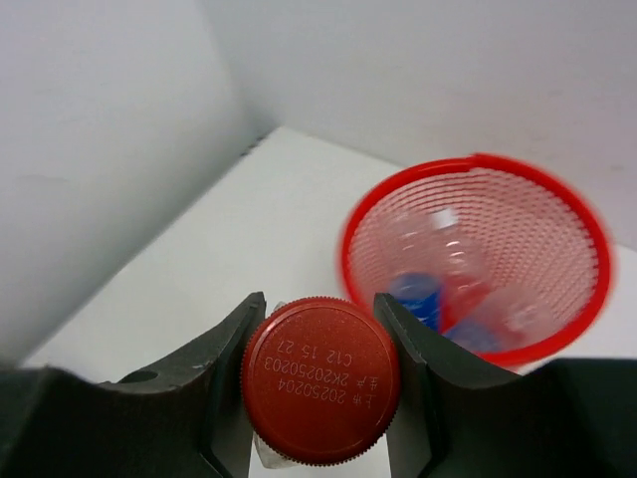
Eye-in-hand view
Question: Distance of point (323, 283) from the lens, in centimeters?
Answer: 63.7 centimeters

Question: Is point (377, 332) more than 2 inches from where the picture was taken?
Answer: yes

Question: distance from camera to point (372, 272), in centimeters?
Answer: 47.1 centimeters

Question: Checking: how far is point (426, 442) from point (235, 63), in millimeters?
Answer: 910 millimeters

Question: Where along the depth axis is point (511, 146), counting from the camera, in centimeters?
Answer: 57.3 centimeters

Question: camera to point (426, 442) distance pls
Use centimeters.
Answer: 7.0 centimeters

